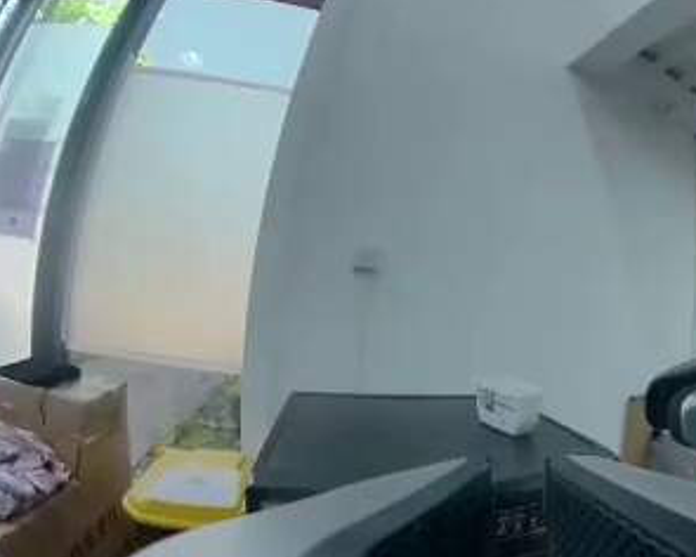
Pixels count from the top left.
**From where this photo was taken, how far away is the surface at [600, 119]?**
1.37 metres

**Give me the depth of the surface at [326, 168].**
1.28 metres

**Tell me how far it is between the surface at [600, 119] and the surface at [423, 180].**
1.03 metres

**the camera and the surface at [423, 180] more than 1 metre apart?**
yes

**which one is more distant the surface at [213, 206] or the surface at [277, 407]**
the surface at [213, 206]

